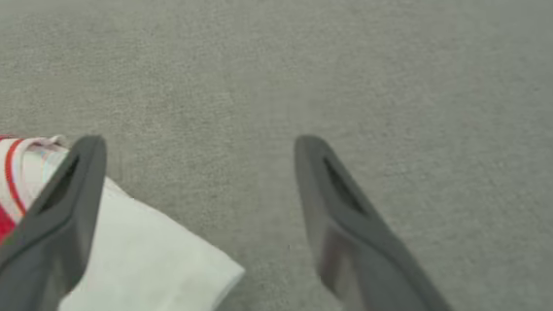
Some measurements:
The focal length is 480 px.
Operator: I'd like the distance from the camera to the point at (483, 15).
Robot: Close to 32.2 cm.
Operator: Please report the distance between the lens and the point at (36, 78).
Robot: Looks like 28.9 cm.
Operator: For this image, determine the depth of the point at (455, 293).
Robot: Roughly 20.5 cm from the viewpoint.
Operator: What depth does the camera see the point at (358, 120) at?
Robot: I'd estimate 26.2 cm.
